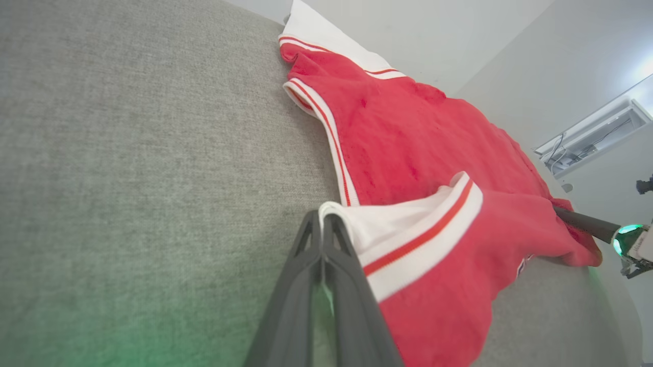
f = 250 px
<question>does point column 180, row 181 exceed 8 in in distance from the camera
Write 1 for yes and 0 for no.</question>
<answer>0</answer>
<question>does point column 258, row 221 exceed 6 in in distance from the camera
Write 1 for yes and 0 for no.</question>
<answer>0</answer>
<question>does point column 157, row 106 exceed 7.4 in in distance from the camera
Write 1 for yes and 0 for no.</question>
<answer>0</answer>
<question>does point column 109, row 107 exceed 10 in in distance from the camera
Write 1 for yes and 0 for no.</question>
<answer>0</answer>
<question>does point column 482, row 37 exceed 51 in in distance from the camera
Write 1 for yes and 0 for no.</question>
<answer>0</answer>
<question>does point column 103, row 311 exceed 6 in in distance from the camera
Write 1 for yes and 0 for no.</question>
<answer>0</answer>
